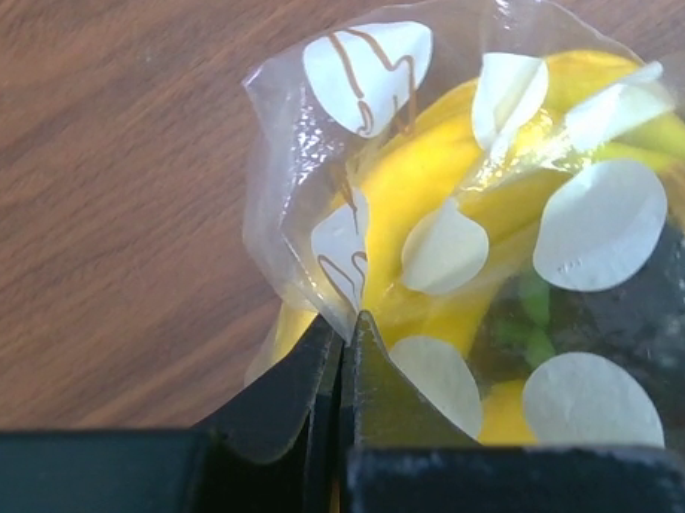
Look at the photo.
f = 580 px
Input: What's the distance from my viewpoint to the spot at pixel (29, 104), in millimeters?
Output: 219 mm
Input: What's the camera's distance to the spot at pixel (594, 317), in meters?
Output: 0.140 m
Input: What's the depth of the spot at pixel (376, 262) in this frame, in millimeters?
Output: 152 mm
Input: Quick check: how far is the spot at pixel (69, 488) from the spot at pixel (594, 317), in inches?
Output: 5.2 in
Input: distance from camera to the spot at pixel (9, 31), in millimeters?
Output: 214 mm
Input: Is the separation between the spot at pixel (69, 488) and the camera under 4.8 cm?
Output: yes
